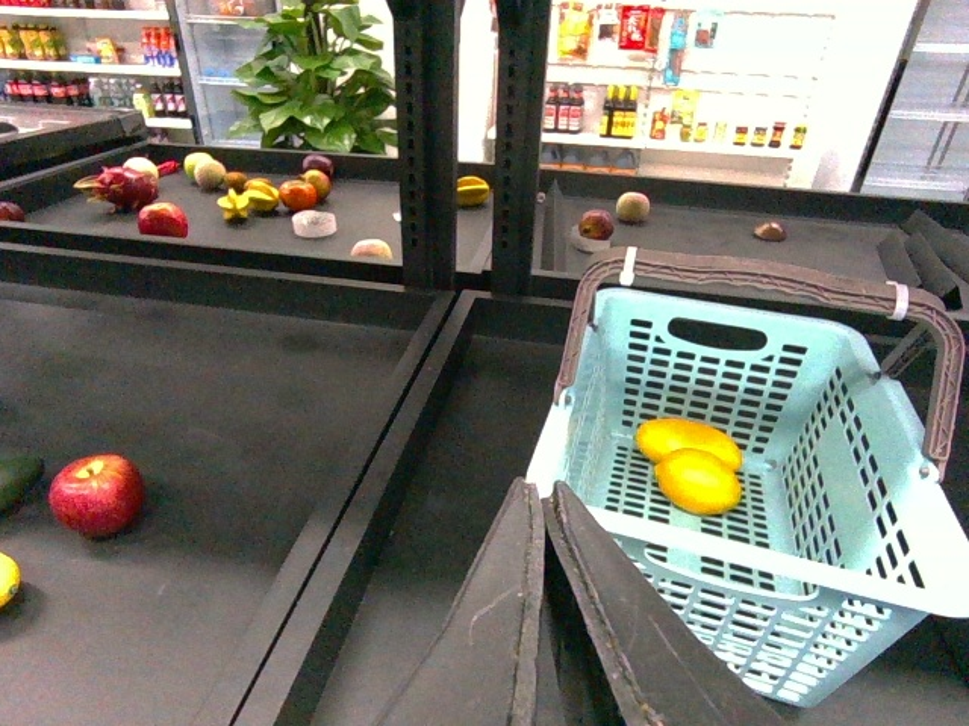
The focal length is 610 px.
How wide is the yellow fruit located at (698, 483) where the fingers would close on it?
approximately 7.7 centimetres
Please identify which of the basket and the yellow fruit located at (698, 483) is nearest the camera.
the basket
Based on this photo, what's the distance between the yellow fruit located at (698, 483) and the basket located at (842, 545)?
approximately 14.5 centimetres
